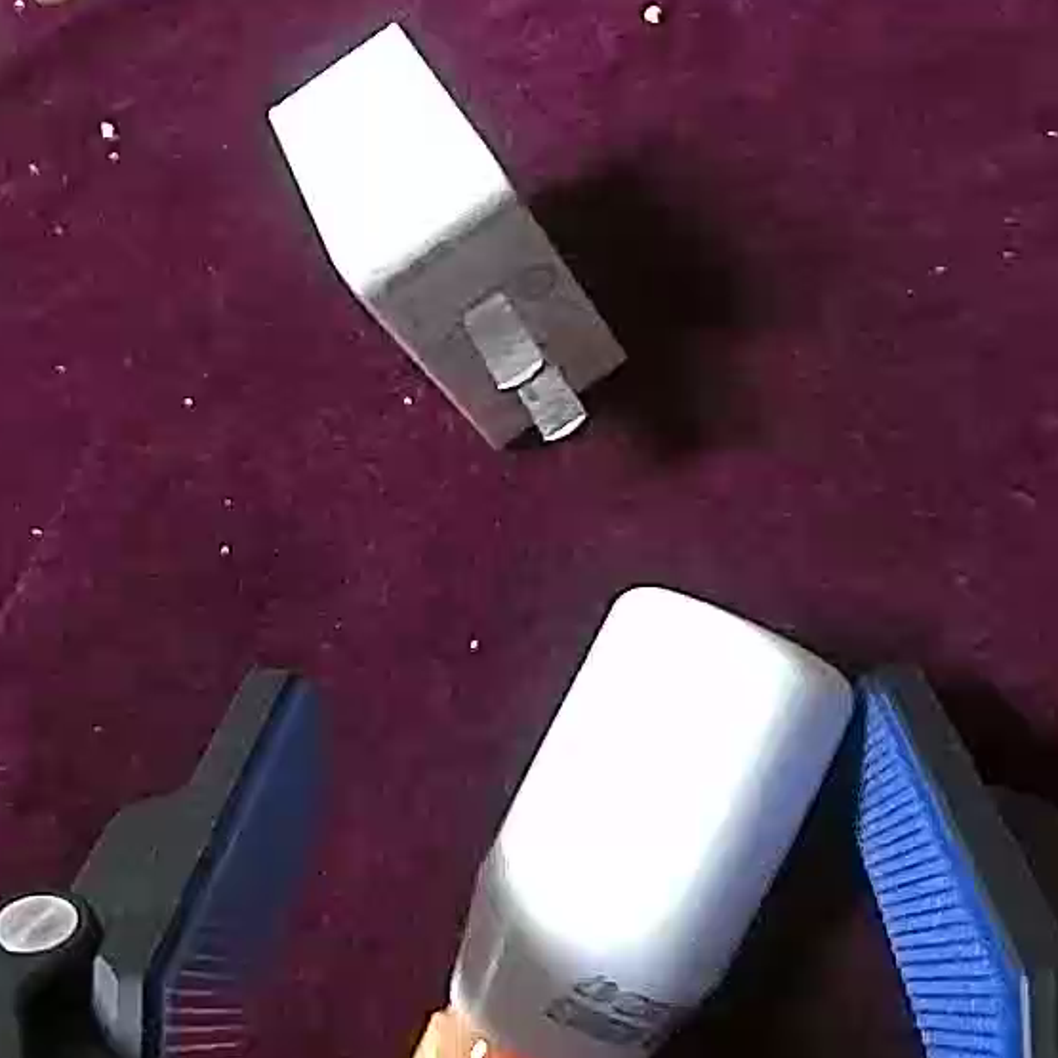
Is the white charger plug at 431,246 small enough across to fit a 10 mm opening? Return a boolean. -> false
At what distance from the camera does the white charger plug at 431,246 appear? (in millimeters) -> 138 mm
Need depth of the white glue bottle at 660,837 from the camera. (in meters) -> 0.103 m
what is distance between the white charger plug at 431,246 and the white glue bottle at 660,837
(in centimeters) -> 7.2 cm
